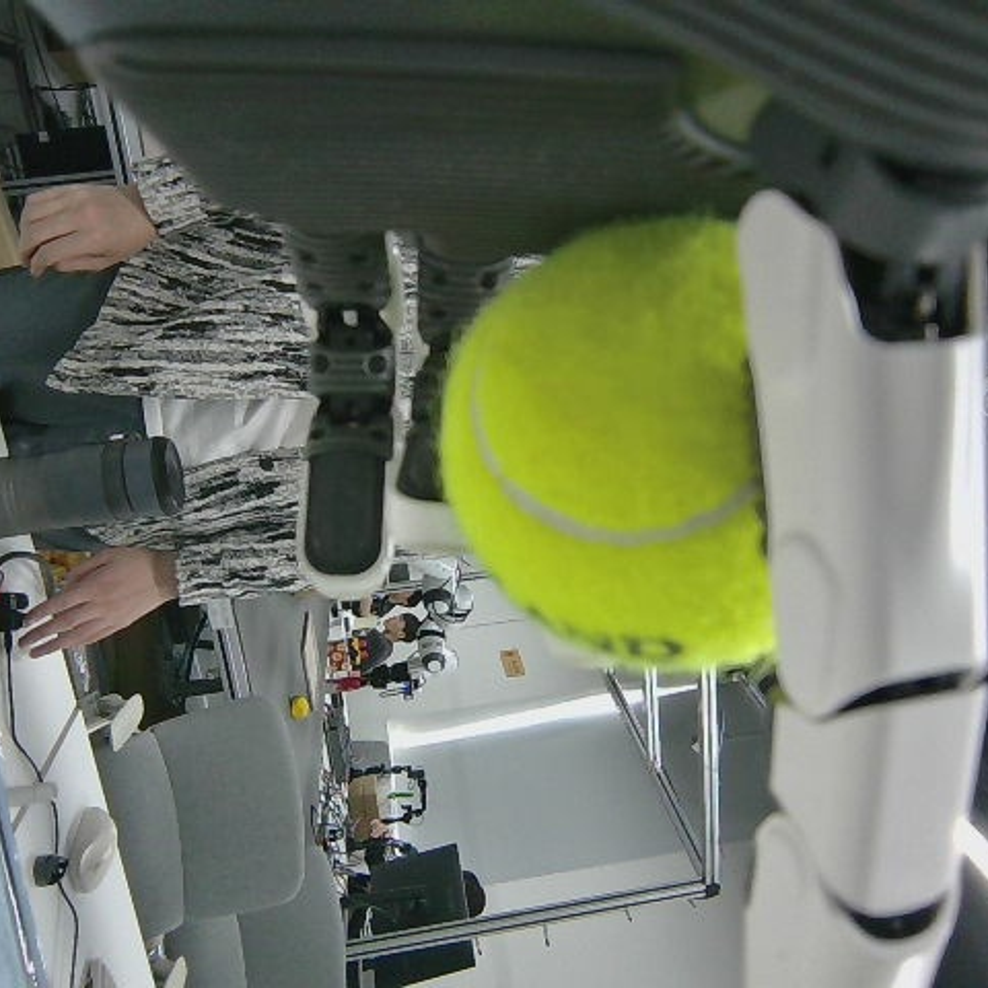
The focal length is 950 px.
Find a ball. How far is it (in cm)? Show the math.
Position in the image: (602, 443)
Opposite edges: (577, 240), (621, 664)
Size in the image = √((621 − 577)² + (664 − 240)²) = 426 px
Actual size ≈ 4.6 cm
Distance = focal length × actual size ÷ size in the image = 950 × 4.6 ÷ 426 = 10.3 cm
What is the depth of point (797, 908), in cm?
8.7
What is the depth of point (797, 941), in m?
0.088
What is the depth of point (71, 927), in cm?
117.7
